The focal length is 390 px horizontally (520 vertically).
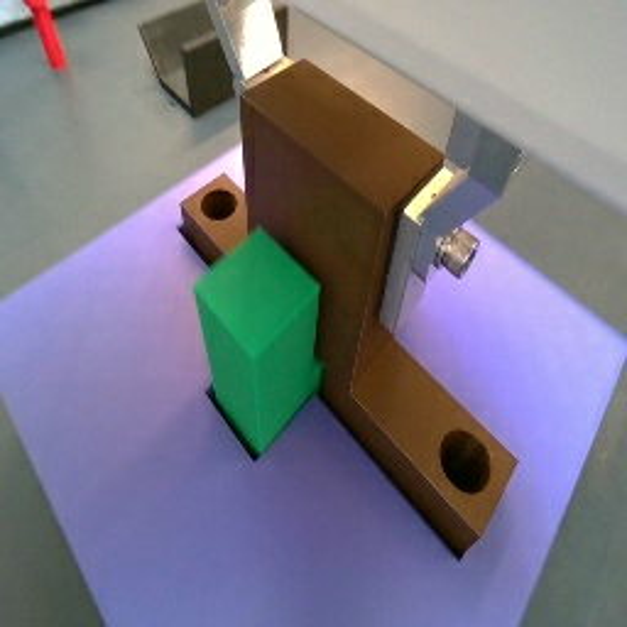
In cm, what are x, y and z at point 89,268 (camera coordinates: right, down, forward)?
(-11.2, -1.9, 19.7)

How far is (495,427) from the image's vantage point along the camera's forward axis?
0.168 m

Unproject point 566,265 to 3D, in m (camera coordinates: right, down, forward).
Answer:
(0.202, -0.029, 0.294)

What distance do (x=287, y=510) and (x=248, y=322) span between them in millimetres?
62

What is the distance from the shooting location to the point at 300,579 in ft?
0.444

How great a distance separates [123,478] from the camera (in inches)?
5.84

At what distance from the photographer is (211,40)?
33.3 cm

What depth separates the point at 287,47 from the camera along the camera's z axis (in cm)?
43.8

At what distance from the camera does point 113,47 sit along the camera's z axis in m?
0.417

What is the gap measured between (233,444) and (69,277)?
0.364 ft

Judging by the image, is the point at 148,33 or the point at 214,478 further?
the point at 148,33

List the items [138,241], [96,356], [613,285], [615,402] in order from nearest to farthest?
1. [96,356]
2. [138,241]
3. [615,402]
4. [613,285]

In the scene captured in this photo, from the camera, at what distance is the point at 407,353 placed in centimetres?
17.9

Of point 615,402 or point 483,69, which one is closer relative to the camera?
point 483,69

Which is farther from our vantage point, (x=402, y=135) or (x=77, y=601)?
(x=77, y=601)

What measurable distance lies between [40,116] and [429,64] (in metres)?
0.404

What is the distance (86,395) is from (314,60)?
0.372 m

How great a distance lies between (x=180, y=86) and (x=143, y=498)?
326 mm

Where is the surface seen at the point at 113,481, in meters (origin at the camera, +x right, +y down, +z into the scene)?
(-0.075, 0.048, 0.148)

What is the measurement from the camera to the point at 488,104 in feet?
0.204

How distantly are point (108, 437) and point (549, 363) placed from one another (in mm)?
203

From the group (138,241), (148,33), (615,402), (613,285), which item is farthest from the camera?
(148,33)

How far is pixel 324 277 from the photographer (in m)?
0.142
